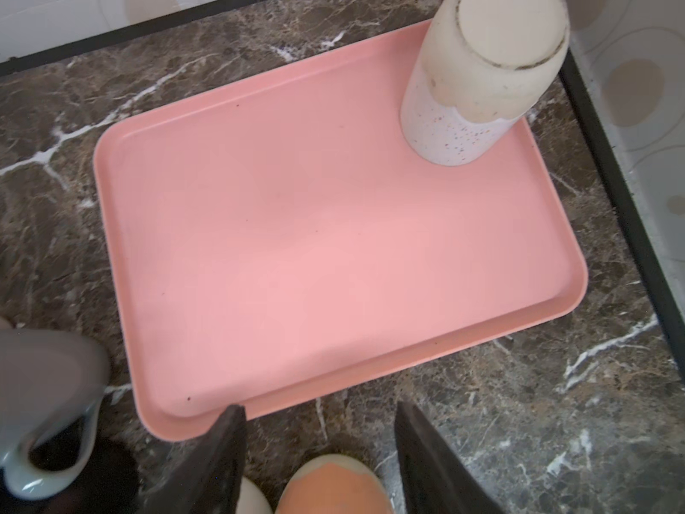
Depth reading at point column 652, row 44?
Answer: The range from the camera to point column 652, row 44 is 0.281 meters.
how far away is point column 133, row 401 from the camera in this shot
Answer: Point column 133, row 401 has a depth from the camera of 0.234 meters.
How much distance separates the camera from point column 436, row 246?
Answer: The distance between the lens and point column 436, row 246 is 0.257 meters.
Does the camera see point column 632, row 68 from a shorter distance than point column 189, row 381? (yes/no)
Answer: no
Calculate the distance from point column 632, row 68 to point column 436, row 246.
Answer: The direct distance between point column 632, row 68 and point column 436, row 246 works out to 0.261 meters.
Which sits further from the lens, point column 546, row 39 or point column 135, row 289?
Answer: Checking point column 135, row 289 against point column 546, row 39, the farther from the camera turns out to be point column 135, row 289.
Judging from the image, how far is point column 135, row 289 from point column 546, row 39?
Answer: Point column 135, row 289 and point column 546, row 39 are 0.343 meters apart.
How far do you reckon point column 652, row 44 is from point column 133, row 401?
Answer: The distance from point column 652, row 44 to point column 133, row 401 is 0.549 meters.
